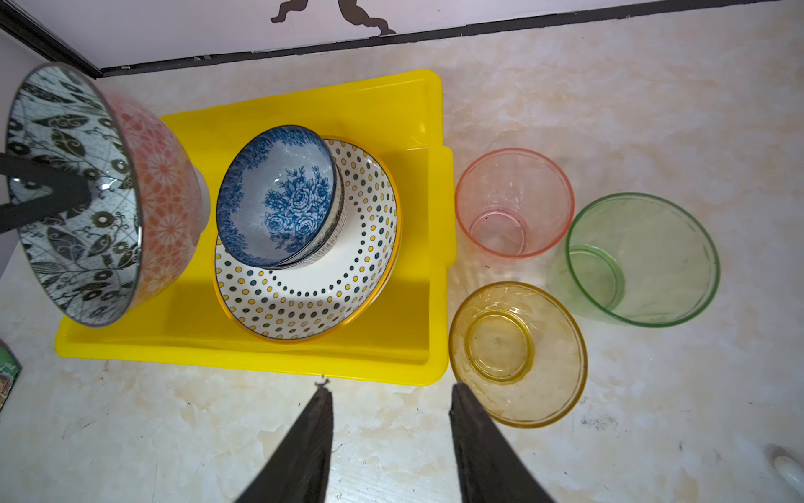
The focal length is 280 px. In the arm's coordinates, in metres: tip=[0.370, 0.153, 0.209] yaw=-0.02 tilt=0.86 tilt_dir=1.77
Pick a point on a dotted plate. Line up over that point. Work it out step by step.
Dotted plate: pixel (325, 296)
Spot straight below the gripper: (423, 377)
Offset right in the picture ≈ -0.101 m
Offset up in the picture ≈ 0.065 m
Picture right, in the arm's axes = (cos(yaw), sin(yaw)) = (cos(-0.02), sin(-0.02)) = (1.000, -0.020)
Picture up, in the arm's axes = (-sin(yaw), cos(yaw)) = (0.020, 1.000)
Move = offset right × picture right + offset up × picture up = -0.101 × (1.000, -0.020) + 0.065 × (0.020, 1.000) = (-0.100, 0.067) m
Goal = tip + move = (0.370, 0.153) + (-0.100, 0.067) = (0.270, 0.220) m
Length of the move = √((-0.100)² + 0.067²) = 0.120 m
Lined up before the move (within 0.02 m)? 0.120 ≥ 0.02, so no
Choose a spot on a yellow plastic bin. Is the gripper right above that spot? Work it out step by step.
Yellow plastic bin: pixel (243, 356)
Spot straight below the gripper: (423, 377)
Offset right in the picture ≈ -0.138 m
Offset up in the picture ≈ 0.012 m
Picture right, in the arm's axes = (cos(yaw), sin(yaw)) = (cos(-0.02), sin(-0.02)) = (1.000, -0.020)
Picture up, in the arm's axes = (-sin(yaw), cos(yaw)) = (0.020, 1.000)
Move = offset right × picture right + offset up × picture up = -0.138 × (1.000, -0.020) + 0.012 × (0.020, 1.000) = (-0.138, 0.015) m
Goal = tip + move = (0.370, 0.153) + (-0.138, 0.015) = (0.232, 0.168) m
Length of the move = √((-0.138)² + 0.015²) = 0.139 m
Lined up (within 0.02 m)? 0.139 ≥ 0.02, so no
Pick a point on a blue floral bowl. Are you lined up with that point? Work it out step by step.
Blue floral bowl: pixel (279, 196)
Spot straight below the gripper: (423, 377)
Offset right in the picture ≈ -0.141 m
Offset up in the picture ≈ 0.154 m
Picture right, in the arm's axes = (cos(yaw), sin(yaw)) = (cos(-0.02), sin(-0.02)) = (1.000, -0.020)
Picture up, in the arm's axes = (-sin(yaw), cos(yaw)) = (0.020, 1.000)
Move = offset right × picture right + offset up × picture up = -0.141 × (1.000, -0.020) + 0.154 × (0.020, 1.000) = (-0.138, 0.157) m
Goal = tip + move = (0.370, 0.153) + (-0.138, 0.157) = (0.232, 0.310) m
Length of the move = √((-0.138)² + 0.157²) = 0.209 m
Lined up (within 0.02 m)? 0.209 ≥ 0.02, so no
